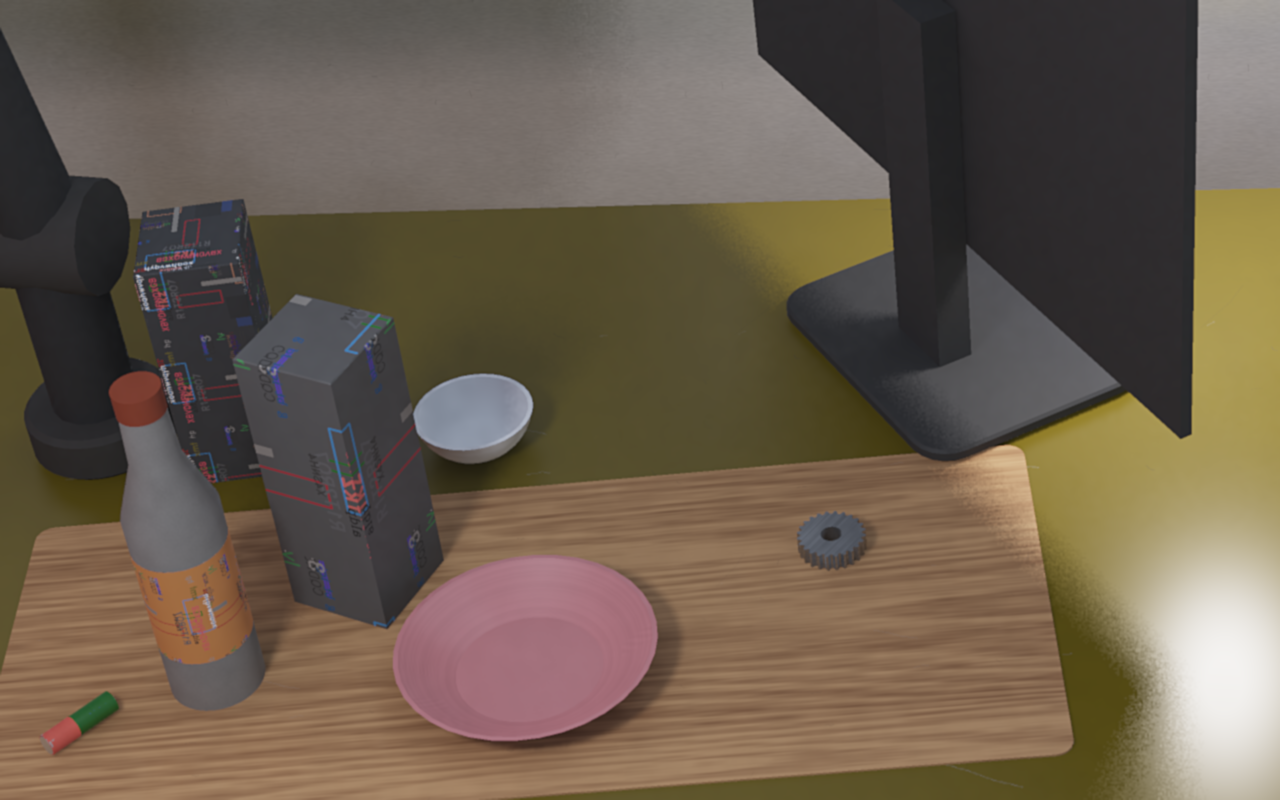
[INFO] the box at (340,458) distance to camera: 5ft
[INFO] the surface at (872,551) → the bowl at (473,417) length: 1ft
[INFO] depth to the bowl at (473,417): 6ft
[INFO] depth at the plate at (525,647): 6ft
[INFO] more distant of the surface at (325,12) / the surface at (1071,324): The surface at (325,12)
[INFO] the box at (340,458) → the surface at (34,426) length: 1ft
